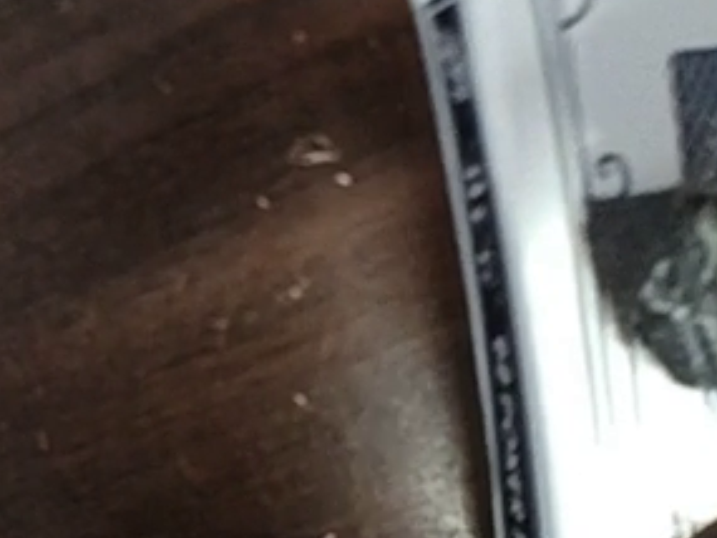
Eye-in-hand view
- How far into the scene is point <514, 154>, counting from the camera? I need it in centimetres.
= 7
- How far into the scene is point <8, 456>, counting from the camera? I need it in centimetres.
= 8
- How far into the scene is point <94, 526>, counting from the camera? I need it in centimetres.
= 9
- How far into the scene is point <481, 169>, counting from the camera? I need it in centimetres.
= 8
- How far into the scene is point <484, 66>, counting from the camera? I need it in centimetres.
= 7
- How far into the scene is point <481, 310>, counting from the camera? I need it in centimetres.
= 8
